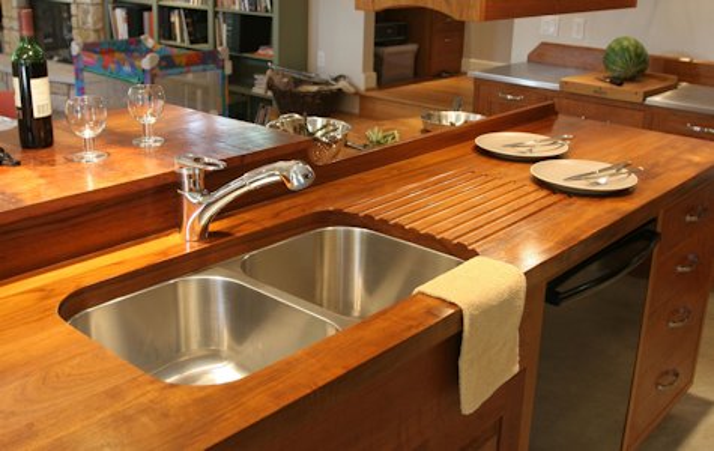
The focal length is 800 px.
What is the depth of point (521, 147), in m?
2.35
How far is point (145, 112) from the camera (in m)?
1.83
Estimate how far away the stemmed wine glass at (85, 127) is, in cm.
170.4
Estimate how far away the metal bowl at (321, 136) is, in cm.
226.6
